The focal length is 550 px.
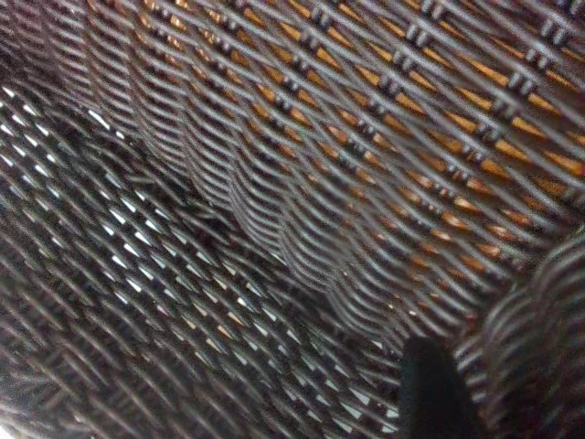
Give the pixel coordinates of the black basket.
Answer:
(229, 230)

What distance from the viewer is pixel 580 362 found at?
0.12m

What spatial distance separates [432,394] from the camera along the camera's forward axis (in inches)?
3.83
